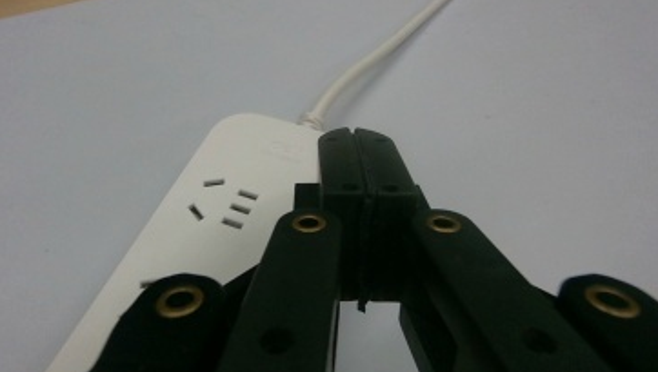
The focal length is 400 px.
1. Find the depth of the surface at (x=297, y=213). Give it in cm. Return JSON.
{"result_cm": 8.2}
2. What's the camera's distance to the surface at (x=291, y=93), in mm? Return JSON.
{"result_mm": 219}
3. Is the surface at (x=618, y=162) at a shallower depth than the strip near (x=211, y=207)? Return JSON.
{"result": false}
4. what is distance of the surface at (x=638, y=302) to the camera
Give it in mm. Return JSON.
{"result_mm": 60}
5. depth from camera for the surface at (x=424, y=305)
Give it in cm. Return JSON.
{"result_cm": 7.5}
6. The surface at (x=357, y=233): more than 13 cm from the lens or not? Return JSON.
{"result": false}
